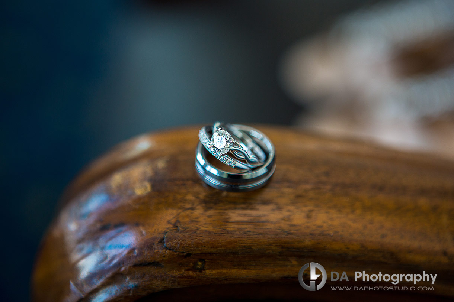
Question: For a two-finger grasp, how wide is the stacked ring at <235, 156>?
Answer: 0.9 inches.

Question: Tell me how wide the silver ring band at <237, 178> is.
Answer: 0.8 inches.

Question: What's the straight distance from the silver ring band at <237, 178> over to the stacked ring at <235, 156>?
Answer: 0.6 inches.

